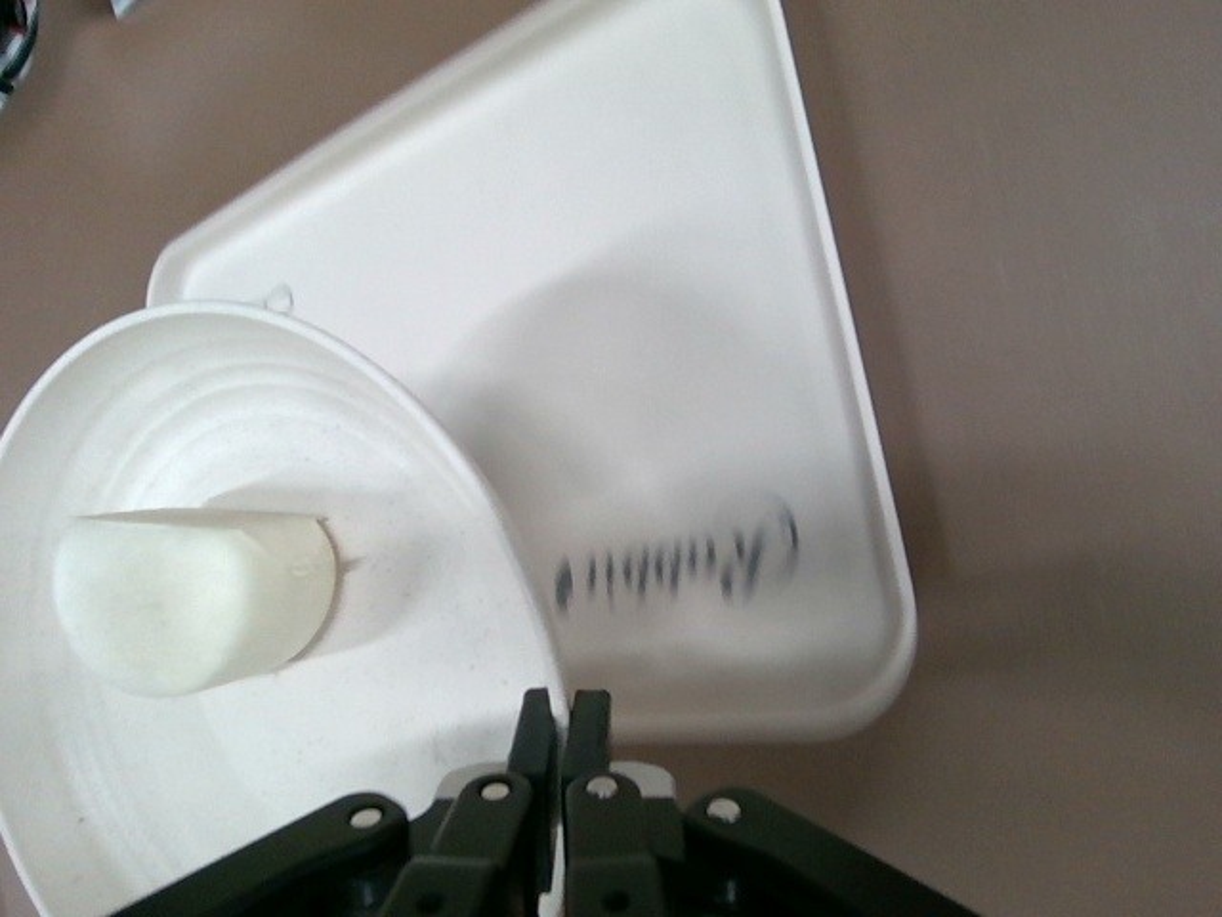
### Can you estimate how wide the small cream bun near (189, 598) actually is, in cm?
4.2 centimetres wide.

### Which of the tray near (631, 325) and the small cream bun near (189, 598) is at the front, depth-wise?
The small cream bun sits closer.

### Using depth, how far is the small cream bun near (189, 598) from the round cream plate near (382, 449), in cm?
My estimate is 5.3 centimetres.

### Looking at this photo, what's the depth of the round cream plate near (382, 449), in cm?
I'd say 17.7 centimetres.

